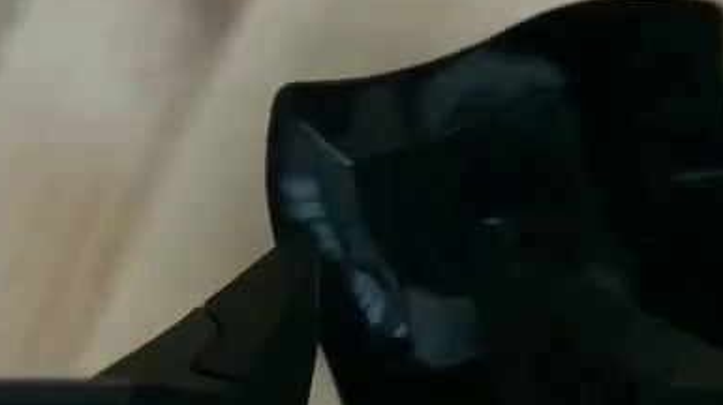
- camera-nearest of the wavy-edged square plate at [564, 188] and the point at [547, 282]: the point at [547, 282]
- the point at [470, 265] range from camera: 0.112 metres
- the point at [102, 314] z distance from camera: 0.141 metres
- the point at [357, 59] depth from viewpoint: 0.142 metres
